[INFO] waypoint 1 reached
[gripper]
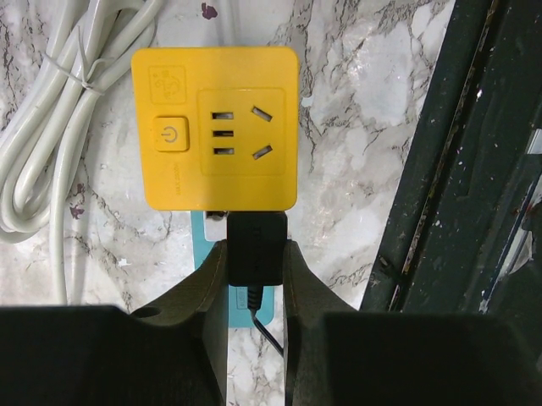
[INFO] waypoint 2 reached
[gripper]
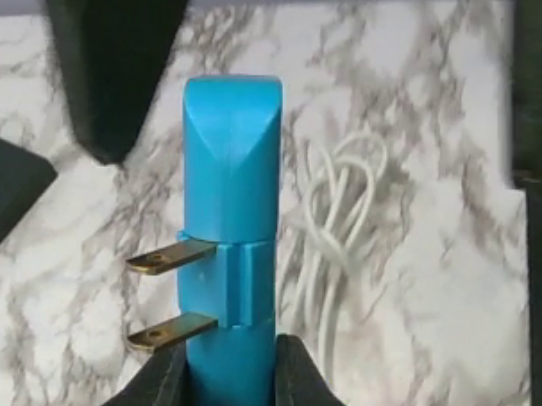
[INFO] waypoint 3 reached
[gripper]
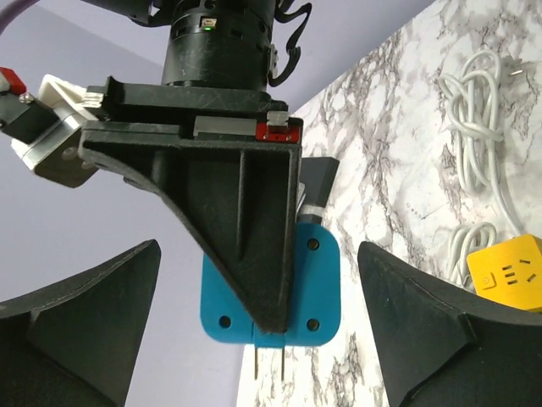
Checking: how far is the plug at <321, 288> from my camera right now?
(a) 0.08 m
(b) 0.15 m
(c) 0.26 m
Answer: b
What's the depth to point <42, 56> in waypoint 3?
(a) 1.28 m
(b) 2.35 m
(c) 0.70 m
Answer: c
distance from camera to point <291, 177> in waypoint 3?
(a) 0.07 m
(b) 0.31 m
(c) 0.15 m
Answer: c
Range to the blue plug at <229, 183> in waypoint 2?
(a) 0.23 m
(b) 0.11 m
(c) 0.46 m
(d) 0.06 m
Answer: b
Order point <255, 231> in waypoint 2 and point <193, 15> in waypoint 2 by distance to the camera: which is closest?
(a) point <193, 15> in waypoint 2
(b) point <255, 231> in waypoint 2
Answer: b
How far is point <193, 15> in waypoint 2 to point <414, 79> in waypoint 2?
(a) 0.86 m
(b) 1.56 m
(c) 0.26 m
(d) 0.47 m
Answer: c
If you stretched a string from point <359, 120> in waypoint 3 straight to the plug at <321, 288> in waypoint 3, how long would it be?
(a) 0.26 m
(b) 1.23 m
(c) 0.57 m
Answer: c
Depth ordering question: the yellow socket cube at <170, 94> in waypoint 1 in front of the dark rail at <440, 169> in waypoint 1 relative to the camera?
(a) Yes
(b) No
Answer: a
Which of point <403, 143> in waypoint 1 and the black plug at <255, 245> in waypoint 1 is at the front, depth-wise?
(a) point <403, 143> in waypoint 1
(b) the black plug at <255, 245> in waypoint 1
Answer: b
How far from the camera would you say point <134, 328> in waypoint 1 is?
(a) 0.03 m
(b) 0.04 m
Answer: b
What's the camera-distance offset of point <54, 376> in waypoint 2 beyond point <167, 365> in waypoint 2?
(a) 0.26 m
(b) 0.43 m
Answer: b
